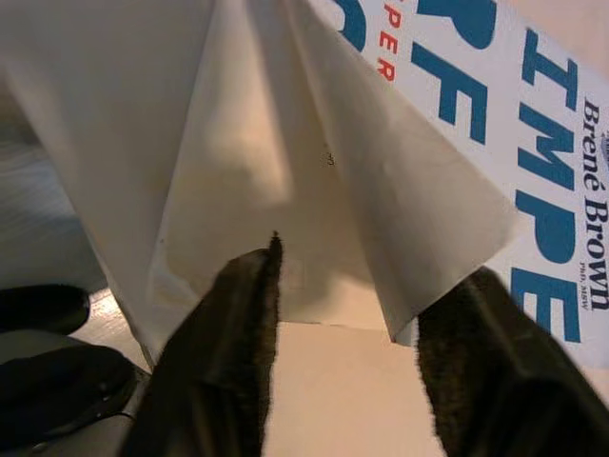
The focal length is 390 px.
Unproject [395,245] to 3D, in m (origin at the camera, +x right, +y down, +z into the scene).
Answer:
(0.019, 0.004, 0.080)

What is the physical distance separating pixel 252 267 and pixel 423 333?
0.038m

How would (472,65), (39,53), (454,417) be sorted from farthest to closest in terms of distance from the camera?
(472,65), (39,53), (454,417)

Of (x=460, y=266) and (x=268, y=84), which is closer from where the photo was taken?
(x=460, y=266)

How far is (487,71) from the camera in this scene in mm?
146

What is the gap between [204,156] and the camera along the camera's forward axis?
10.7 cm

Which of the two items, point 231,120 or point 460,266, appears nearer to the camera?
point 460,266

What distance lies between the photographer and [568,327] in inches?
6.12

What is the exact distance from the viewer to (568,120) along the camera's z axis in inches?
6.64

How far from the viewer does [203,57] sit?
105mm

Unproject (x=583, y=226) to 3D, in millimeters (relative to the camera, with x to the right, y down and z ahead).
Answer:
(122, 0, 165)

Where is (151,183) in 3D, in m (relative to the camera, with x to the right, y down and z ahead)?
(-0.043, -0.012, 0.107)

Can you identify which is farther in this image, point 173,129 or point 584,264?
point 584,264

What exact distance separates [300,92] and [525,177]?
0.101 m

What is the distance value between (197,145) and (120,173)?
2.3cm

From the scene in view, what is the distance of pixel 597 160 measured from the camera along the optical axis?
0.176 m

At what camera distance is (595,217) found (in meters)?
0.170

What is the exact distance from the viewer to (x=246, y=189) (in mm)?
109

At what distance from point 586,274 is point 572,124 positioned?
2.64 inches

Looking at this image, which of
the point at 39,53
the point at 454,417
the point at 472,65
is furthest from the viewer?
the point at 472,65

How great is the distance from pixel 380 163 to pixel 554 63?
0.440 feet

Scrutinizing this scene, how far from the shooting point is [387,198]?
0.084 m
